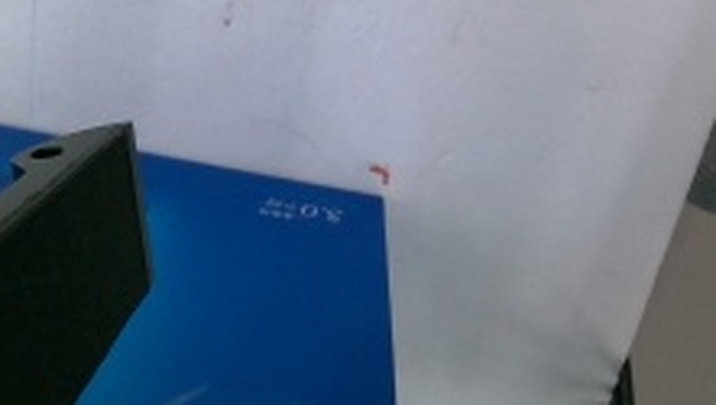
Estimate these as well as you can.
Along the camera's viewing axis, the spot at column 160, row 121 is 30.7 centimetres out.
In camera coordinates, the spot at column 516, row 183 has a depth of 32.1 centimetres.
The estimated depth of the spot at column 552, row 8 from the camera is 28.6 centimetres.
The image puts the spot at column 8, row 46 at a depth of 29.3 centimetres.
